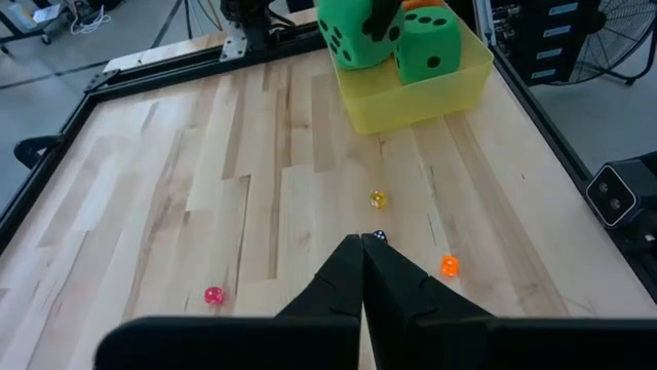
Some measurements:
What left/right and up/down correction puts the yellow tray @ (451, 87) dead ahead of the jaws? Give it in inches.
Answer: Right by 5.3 inches, then up by 1.3 inches.
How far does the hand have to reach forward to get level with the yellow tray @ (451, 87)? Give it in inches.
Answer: About 12.9 inches.
